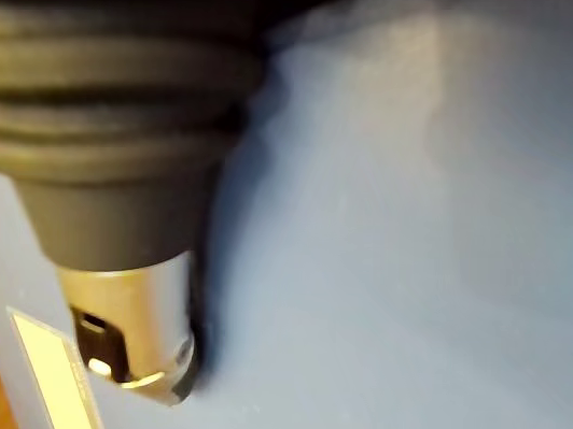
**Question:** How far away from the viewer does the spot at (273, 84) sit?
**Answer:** Somewhere near 2.8 in.

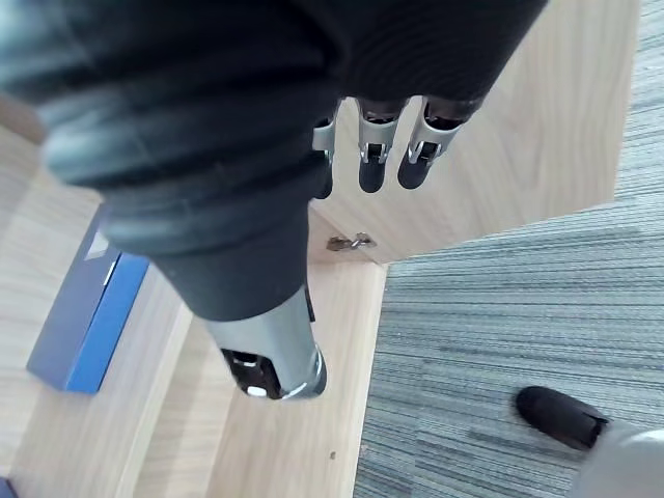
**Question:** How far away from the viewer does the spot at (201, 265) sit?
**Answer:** Somewhere near 2.8 in.

